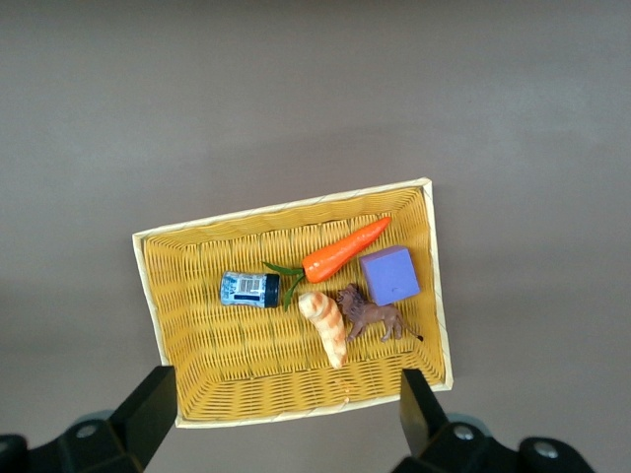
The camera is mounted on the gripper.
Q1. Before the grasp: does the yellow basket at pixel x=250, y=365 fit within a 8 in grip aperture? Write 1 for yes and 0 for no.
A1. 0

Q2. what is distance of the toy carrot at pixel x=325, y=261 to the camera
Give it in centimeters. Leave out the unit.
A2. 52.0

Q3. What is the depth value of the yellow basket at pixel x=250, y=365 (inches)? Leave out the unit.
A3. 22.4

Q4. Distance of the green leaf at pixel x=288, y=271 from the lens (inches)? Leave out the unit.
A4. 21.1

